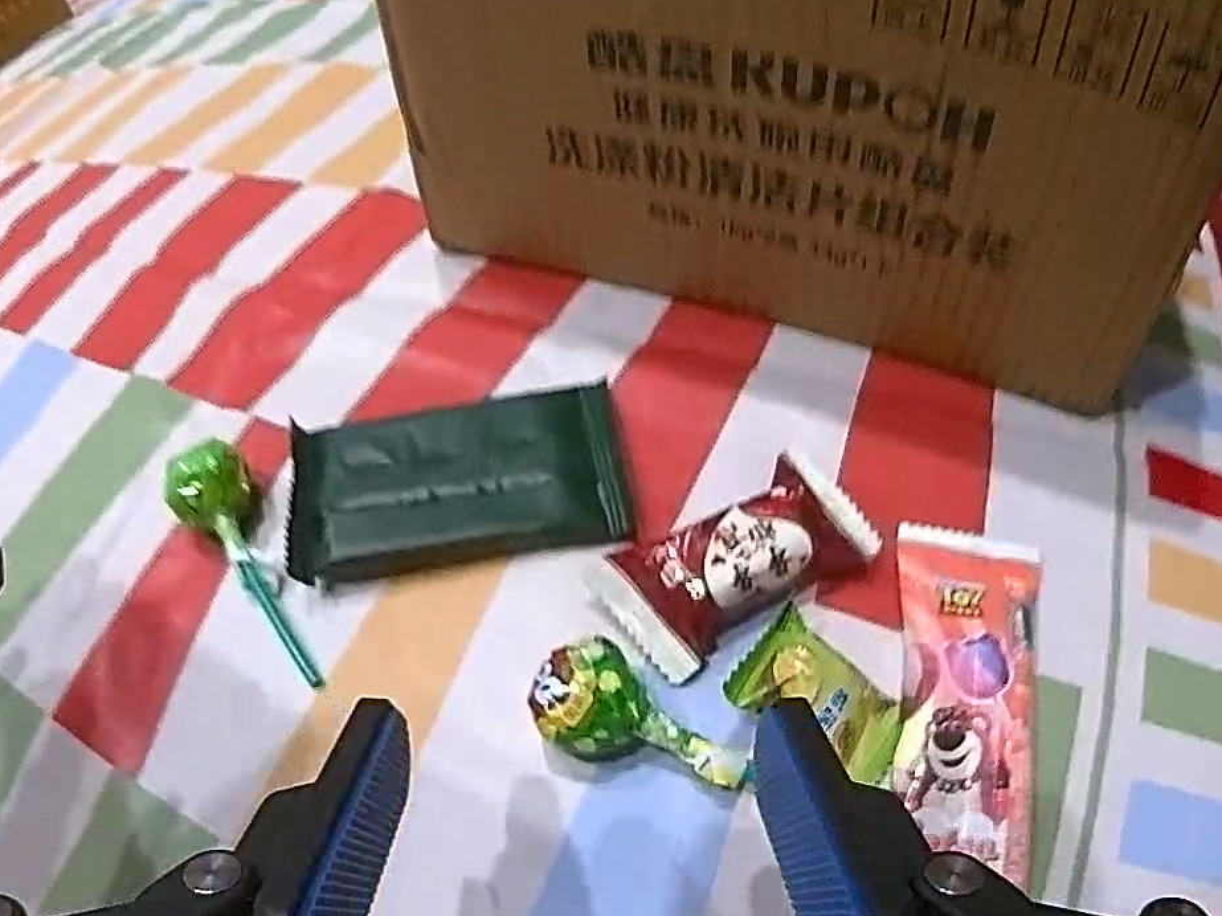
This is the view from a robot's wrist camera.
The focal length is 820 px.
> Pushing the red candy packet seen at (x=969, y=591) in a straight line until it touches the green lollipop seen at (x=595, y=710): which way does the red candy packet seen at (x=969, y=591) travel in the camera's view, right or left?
left
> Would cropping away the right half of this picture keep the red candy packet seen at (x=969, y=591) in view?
no
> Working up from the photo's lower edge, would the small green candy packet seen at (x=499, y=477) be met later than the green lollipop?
yes
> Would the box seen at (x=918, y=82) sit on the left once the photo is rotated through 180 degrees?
yes
